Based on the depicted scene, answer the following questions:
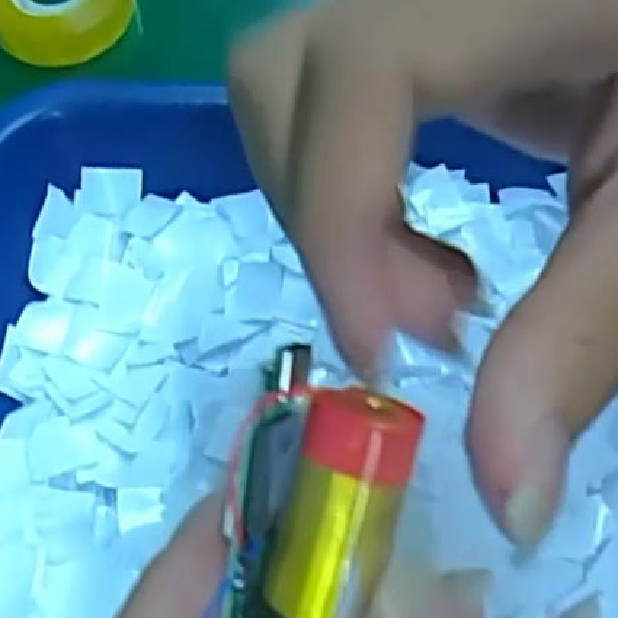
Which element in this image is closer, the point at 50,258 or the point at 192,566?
the point at 192,566

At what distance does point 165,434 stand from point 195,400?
13 mm

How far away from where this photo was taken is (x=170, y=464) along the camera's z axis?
253mm

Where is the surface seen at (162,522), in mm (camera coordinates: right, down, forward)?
(-40, 56, 244)

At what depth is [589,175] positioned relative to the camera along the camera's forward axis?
0.15 m

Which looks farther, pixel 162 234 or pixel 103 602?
pixel 162 234

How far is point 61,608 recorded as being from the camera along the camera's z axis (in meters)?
0.24

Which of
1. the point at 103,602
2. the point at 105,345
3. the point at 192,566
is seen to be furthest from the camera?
the point at 105,345

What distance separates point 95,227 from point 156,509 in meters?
0.10

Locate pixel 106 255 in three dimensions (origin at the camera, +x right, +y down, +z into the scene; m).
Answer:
(-0.066, -0.017, 0.285)

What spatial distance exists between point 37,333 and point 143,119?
0.249ft

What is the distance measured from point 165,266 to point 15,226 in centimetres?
4.9

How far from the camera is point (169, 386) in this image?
0.26 meters

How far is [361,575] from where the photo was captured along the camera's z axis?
12.0cm

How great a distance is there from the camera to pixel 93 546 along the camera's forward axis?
24.2 centimetres

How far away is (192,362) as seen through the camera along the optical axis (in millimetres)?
268

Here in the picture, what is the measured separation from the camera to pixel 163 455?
25.4 cm

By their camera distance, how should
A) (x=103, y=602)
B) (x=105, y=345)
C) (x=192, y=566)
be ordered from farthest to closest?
(x=105, y=345) > (x=103, y=602) > (x=192, y=566)

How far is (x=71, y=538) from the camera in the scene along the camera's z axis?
0.24 metres

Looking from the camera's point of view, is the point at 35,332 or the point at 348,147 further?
the point at 35,332

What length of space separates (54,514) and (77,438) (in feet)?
0.07

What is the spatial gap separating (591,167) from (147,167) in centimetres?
17.4

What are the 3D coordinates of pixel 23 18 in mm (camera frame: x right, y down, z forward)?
(-104, -106, 308)
